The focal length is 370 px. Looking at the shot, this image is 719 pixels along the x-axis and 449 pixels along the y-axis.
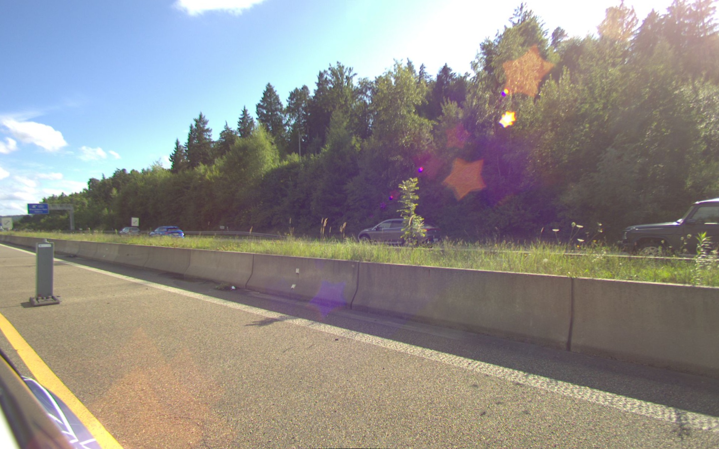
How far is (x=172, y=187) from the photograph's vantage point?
64188 millimetres

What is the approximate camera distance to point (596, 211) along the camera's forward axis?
76.7 ft

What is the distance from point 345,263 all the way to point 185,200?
60134 mm

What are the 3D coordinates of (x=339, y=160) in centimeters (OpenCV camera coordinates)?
(-150, -649, 3952)

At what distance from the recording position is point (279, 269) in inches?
332

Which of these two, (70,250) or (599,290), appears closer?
(599,290)

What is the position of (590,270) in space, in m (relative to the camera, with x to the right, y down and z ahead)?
(3.19, 0.62, 5.04)

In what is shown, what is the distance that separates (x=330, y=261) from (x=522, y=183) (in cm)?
2271

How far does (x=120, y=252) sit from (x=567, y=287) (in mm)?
16978

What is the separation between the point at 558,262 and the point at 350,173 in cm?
3416

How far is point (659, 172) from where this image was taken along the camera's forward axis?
21.0m

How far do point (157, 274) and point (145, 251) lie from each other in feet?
6.18

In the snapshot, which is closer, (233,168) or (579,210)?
(579,210)

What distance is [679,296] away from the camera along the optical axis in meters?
3.91

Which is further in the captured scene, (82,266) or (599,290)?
(82,266)

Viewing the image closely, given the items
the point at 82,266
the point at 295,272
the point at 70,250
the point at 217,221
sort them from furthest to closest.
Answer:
the point at 217,221 > the point at 70,250 > the point at 82,266 > the point at 295,272

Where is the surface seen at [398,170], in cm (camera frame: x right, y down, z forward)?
(376, -430, 3130)

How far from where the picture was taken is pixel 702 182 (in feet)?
70.5

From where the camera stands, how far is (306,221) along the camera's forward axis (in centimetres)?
4119

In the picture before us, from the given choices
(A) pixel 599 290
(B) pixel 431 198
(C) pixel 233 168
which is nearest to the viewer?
(A) pixel 599 290

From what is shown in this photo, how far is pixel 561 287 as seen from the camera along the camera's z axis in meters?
4.65

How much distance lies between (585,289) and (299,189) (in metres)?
42.0

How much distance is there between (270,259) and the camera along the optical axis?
28.5 feet
